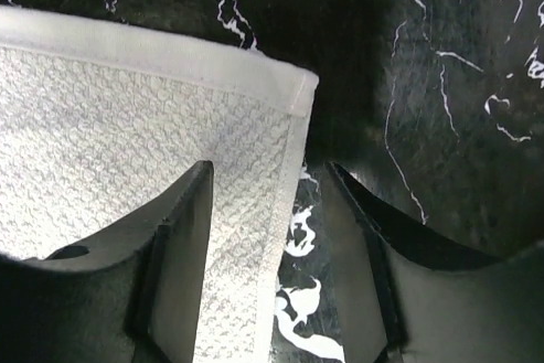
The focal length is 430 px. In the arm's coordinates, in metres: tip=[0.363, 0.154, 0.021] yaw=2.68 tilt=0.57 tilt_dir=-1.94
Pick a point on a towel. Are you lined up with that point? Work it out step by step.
Towel: pixel (57, 120)
Going straight down, the gripper lands at: (268, 161)
Error right in the image ≈ -0.076 m
Error up in the image ≈ 0.017 m
Image right, in the arm's axes = (cos(yaw), sin(yaw)) = (cos(2.68), sin(2.68)) = (-0.895, 0.445)
Image up, in the arm's axes = (-sin(yaw), cos(yaw)) = (-0.445, -0.895)
Move = error right × image right + error up × image up = -0.076 × (-0.895, 0.445) + 0.017 × (-0.445, -0.895) = (0.060, -0.049) m
Target = tip + move = (0.363, 0.154) + (0.060, -0.049) = (0.423, 0.105) m
Distance to move = √(0.060² + (-0.049)²) = 0.077 m
Lined up (within 0.02 m)? 0.077 ≥ 0.02, so no
